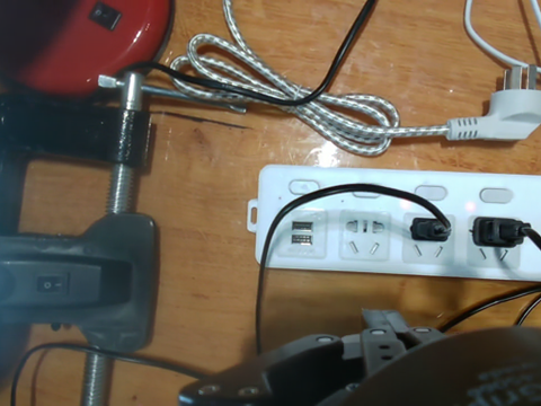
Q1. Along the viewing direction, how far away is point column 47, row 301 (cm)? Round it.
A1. The camera is 33 cm from point column 47, row 301.

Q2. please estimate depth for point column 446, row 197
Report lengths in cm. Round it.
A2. I'd say 33 cm.

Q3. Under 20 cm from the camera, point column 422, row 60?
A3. No

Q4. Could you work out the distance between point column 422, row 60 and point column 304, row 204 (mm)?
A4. That's roughly 139 mm.

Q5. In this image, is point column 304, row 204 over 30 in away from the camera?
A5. No

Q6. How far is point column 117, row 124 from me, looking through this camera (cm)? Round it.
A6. The camera is 35 cm from point column 117, row 124.

